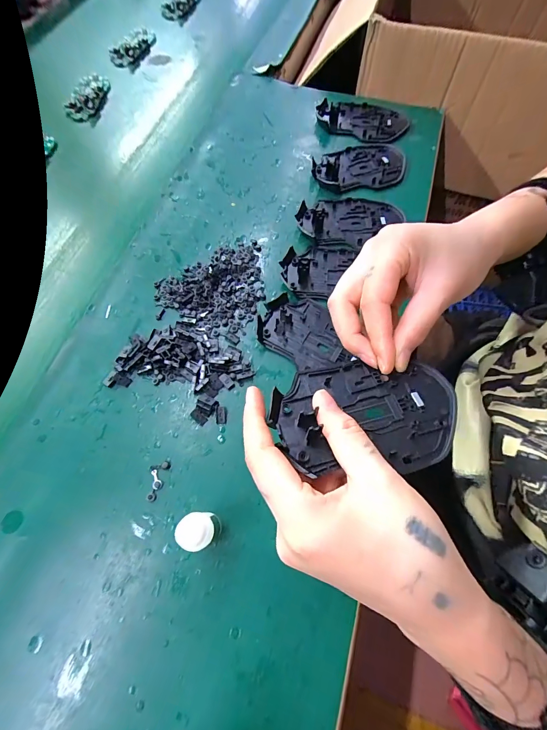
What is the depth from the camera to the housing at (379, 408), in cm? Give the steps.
Edge pixels: (267, 422), (456, 415)
True span across the view ≈ 11.6 cm
Apparent span = √((456 - 267)² + (422 - 415)²) = 189 px
Focal length ≈ 330 px
Distance = focal length × true span / apparent span = 330 × 11.6 / 189 = 20.3 cm
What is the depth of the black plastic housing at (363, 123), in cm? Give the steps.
Edge pixels: (316, 105), (407, 130)
True span across the view ≈ 12.4 cm
Apparent span = √((407 - 316)² + (130 - 105)²) = 94 px
Distance = focal length × true span / apparent span = 330 × 12.4 / 94 = 43.5 cm
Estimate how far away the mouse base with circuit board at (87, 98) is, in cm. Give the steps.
Edge pixels: (102, 77), (74, 121)
True span across the view ≈ 7.6 cm
Apparent span = √((102 - 74)² + (121 - 77)²) = 52 px
Distance = focal length × true span / apparent span = 330 × 7.6 / 52 = 48.2 cm
